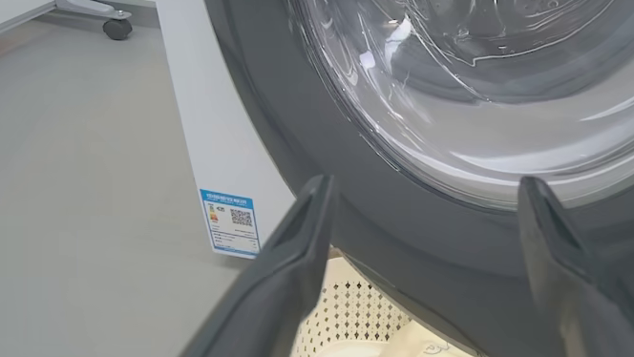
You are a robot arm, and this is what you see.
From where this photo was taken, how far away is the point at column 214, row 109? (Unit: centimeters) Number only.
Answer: 47.9
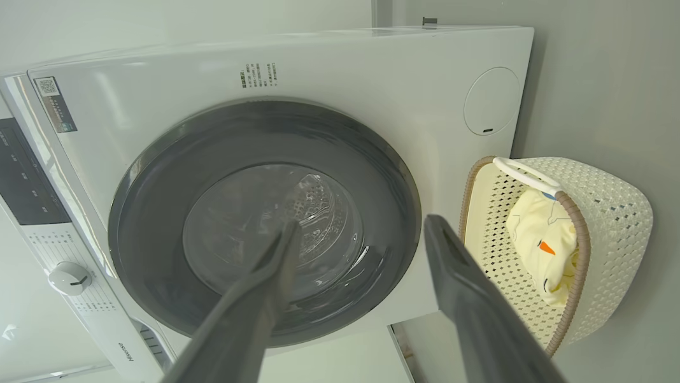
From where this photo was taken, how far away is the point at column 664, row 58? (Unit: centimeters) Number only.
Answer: 30.6
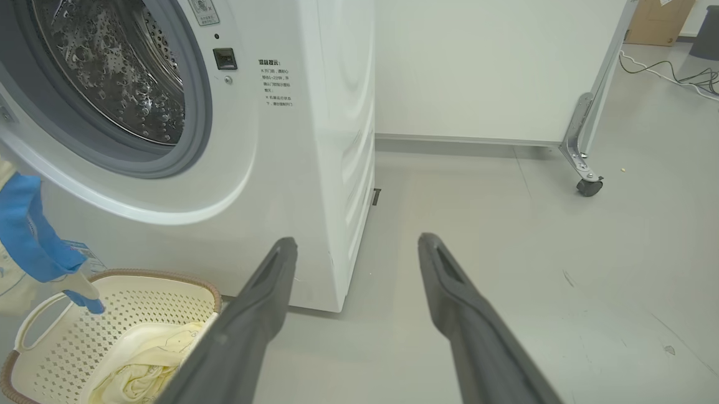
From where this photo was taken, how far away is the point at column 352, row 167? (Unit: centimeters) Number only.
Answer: 52.8
